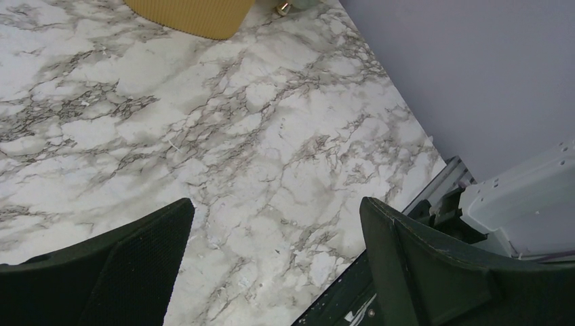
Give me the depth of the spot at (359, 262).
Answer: That's 50.2 centimetres.
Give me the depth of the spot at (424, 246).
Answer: That's 8.5 centimetres.
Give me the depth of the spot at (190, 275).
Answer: That's 37.1 centimetres.
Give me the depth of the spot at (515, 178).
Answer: That's 38.8 centimetres.
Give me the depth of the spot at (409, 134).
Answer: That's 70.8 centimetres.
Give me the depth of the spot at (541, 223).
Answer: That's 68.0 centimetres.
